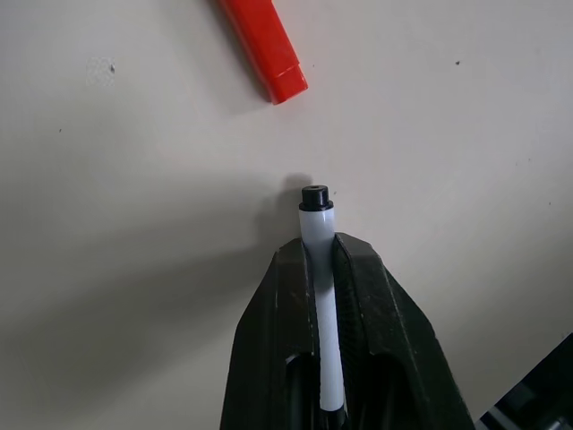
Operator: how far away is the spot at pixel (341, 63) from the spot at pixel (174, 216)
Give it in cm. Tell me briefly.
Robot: Estimated: 6.2 cm.
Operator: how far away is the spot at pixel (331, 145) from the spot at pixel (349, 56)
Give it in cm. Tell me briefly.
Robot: Estimated: 2.4 cm.
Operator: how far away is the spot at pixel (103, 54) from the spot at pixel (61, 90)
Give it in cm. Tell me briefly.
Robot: Estimated: 1.3 cm.
